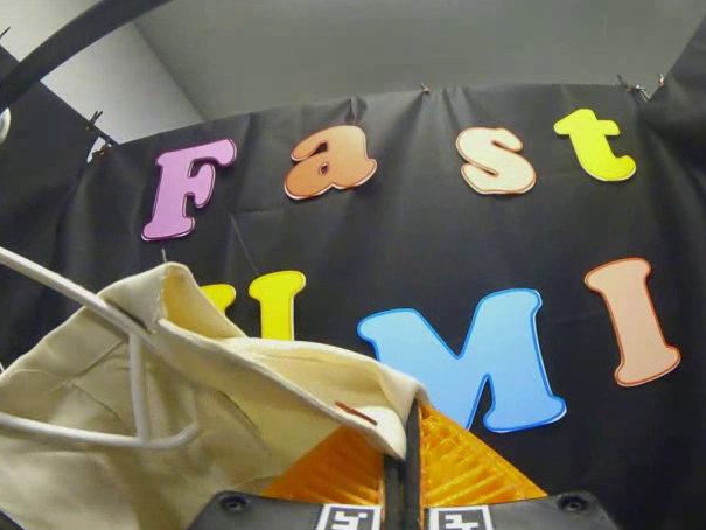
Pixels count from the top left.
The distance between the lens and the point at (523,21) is 68.2 inches.
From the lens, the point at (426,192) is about 31.1 inches away.
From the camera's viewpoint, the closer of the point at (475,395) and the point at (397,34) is the point at (475,395).
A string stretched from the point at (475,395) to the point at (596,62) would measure 109.9 inches.
